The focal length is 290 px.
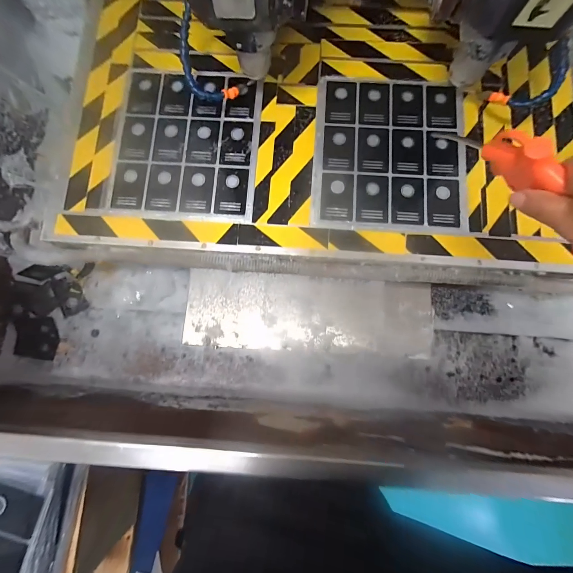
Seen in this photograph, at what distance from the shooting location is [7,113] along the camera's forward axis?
2.145ft

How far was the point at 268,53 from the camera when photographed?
51.3 cm

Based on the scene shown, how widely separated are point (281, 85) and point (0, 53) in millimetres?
627

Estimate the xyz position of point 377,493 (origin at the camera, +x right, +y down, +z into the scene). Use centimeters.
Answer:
(12.6, 28.7, 39.8)

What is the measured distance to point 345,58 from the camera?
576 millimetres

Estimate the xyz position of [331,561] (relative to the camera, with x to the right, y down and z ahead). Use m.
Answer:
(0.058, 0.357, 0.373)

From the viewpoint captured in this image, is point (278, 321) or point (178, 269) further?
point (178, 269)

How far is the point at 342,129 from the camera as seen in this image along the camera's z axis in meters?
0.553

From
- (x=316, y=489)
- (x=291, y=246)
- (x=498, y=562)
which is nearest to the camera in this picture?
(x=498, y=562)

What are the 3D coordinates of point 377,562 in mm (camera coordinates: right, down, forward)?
(115, 349, 364)

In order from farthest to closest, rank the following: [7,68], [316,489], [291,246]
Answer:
[7,68]
[291,246]
[316,489]

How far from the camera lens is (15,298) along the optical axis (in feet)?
2.270

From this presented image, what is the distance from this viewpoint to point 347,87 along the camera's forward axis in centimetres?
56.6

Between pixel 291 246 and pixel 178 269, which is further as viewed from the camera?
pixel 178 269

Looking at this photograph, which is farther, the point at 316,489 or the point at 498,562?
the point at 316,489

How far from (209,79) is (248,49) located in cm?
12.9

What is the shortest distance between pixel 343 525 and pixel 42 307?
77.0 centimetres

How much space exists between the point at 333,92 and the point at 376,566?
2.502ft

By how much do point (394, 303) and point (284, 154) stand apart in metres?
0.357

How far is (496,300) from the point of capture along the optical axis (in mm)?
704

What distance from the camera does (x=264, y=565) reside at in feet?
1.209

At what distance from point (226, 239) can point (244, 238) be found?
0.109ft

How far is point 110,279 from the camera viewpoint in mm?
696
